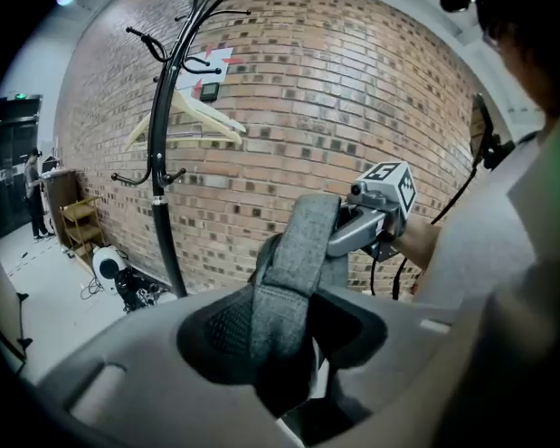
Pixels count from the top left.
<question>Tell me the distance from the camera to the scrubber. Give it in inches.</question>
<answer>This photo doesn't show any scrubber.</answer>
